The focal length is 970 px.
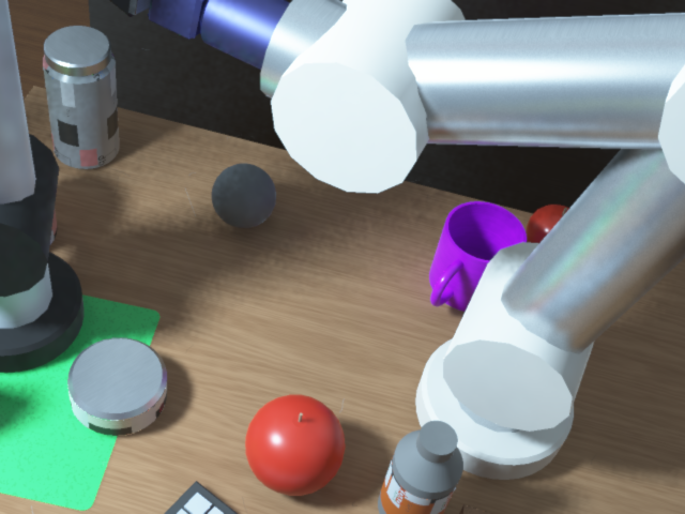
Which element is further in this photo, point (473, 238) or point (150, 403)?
point (473, 238)

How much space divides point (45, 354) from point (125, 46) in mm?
559

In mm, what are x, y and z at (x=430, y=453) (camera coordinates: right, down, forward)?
(67, 149, 737)

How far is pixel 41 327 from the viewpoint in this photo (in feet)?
2.814

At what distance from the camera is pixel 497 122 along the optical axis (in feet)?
2.026

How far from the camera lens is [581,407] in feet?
3.036

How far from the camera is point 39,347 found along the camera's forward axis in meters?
0.848

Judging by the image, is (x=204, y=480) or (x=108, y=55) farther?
(x=108, y=55)

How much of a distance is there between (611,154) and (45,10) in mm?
1597

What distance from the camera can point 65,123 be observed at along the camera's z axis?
0.983 m

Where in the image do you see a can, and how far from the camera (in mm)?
[118,387], 829 mm

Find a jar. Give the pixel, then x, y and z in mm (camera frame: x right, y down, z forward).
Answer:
(81, 96), at (-258, -158, 955)

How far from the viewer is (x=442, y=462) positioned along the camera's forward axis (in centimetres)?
74.5

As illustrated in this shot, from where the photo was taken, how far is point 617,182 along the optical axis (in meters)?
0.644

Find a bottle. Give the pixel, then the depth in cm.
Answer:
[423, 471], 75.0 cm

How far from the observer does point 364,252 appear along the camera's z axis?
1.015m

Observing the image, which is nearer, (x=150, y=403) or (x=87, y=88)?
(x=150, y=403)

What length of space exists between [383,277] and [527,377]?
0.268 meters

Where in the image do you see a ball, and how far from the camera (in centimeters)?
(243, 195), 96.4 centimeters

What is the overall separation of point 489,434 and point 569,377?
126 mm

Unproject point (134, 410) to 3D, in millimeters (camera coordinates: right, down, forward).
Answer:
(-176, 130, 817)
